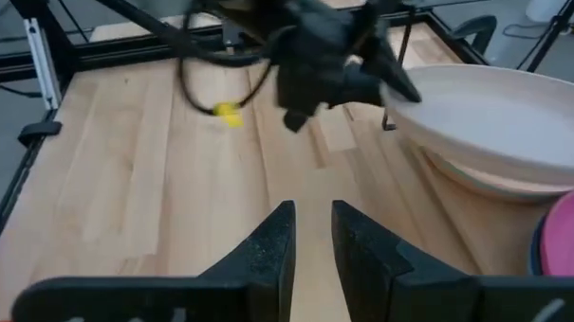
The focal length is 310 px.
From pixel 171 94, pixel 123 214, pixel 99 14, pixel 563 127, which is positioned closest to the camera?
pixel 563 127

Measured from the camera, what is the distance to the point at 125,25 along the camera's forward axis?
27.64 inches

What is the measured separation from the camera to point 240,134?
466 millimetres

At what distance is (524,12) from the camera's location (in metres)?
2.305

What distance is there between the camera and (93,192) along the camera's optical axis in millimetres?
411

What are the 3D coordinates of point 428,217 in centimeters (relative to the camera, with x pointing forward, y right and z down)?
(36.4, 16.9, 6.7)

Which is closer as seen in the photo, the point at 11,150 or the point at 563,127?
the point at 563,127

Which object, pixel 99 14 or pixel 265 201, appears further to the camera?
pixel 99 14

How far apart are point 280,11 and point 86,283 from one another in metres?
0.251

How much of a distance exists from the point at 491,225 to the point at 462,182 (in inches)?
1.98

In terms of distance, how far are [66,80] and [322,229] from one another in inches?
21.70

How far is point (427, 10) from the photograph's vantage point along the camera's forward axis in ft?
2.119

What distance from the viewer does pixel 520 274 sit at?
0.902 feet

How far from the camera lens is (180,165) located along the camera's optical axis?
17.06 inches

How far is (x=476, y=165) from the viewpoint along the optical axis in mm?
240

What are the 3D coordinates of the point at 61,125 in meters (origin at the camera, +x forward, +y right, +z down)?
(0.497, -0.369, -0.058)

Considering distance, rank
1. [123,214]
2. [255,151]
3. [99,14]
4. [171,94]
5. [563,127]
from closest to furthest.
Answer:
[563,127] < [123,214] < [255,151] < [171,94] < [99,14]

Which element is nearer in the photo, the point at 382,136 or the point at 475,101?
the point at 475,101

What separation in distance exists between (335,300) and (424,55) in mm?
479

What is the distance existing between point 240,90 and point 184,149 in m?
0.151

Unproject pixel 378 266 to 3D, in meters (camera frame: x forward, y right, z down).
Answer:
(0.068, 0.020, 0.024)

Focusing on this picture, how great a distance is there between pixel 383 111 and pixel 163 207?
1.157ft

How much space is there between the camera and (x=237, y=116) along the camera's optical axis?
0.490 m
